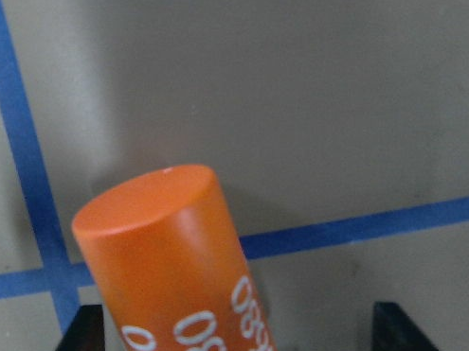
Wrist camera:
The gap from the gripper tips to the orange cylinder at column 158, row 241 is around 6.2 cm.
